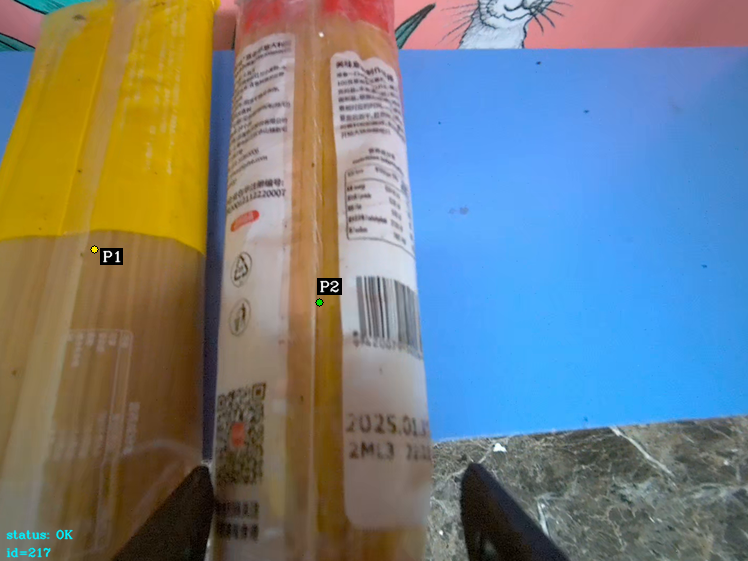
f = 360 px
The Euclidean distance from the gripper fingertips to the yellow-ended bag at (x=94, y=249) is 103 mm.
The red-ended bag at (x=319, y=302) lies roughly 46 mm from the fingertips.
